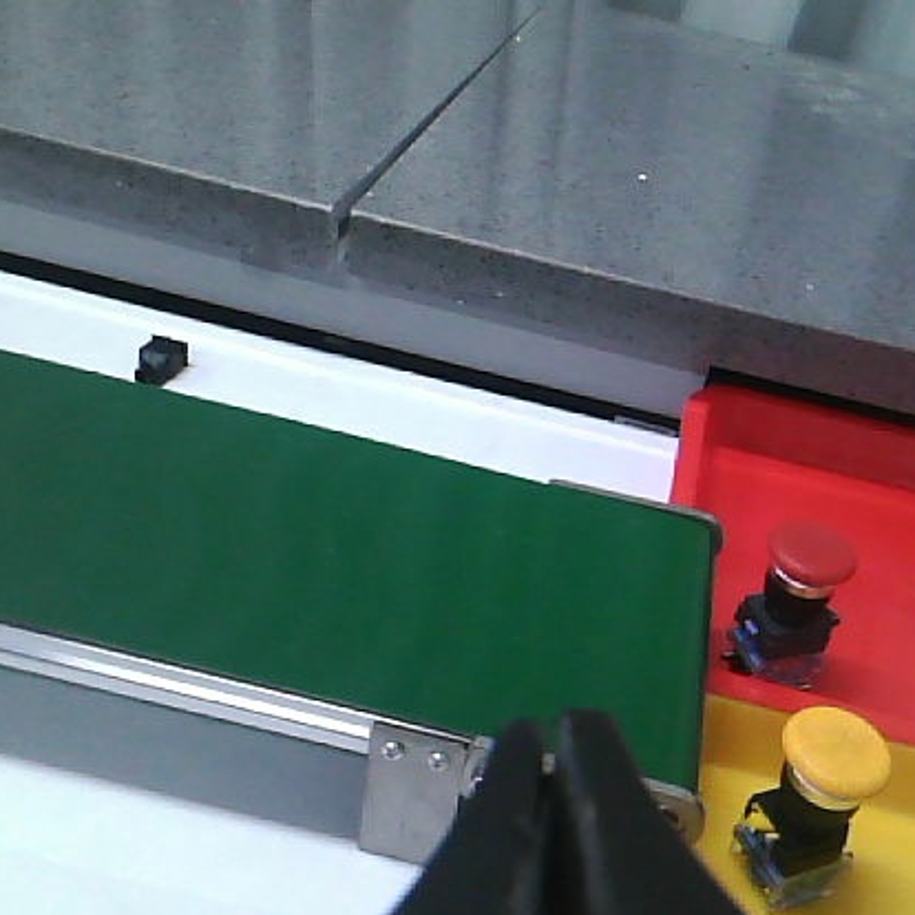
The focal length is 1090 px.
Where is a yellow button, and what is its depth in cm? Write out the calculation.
Pixel: (836, 752)
Opposite edges: (796, 712), (876, 792)
Size in the image = √((876 - 796)² + (792 - 712)²) = 113 px
Actual size ≈ 3.7 cm
Distance from the camera = focal length · actual size / size in the image = 1090 · 3.7 / 113 = 35.7 cm
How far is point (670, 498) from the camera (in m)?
0.55
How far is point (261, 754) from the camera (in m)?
0.43
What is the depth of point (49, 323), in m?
0.64
